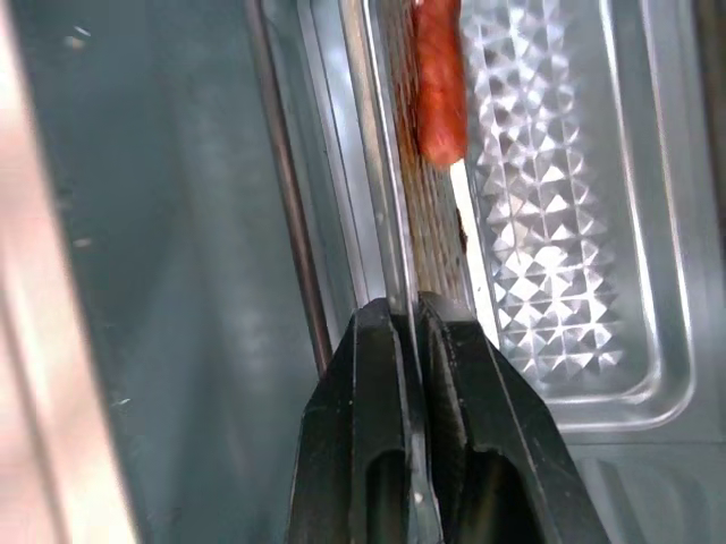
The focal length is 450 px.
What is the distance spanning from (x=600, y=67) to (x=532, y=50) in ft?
0.11

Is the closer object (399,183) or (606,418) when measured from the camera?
(399,183)

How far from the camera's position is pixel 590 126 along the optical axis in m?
0.22

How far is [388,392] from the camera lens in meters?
0.06

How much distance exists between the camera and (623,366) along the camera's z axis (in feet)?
0.74

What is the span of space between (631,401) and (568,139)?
0.444 ft

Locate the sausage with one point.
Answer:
(440, 79)

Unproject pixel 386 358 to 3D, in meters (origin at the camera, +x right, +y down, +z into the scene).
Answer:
(0.005, 0.013, 0.068)

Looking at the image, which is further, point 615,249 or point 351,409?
point 615,249

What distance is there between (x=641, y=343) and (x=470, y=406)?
205 mm

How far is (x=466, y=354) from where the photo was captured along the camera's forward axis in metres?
0.07

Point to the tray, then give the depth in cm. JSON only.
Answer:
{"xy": [397, 170], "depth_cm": 7.8}

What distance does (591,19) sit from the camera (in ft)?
0.70

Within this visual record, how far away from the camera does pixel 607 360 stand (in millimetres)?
227

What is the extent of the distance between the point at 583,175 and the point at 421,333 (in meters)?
0.18

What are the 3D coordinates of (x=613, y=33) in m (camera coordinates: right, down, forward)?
(0.121, -0.112, 0.209)

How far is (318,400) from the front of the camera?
0.06 m

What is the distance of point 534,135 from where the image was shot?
0.746 ft
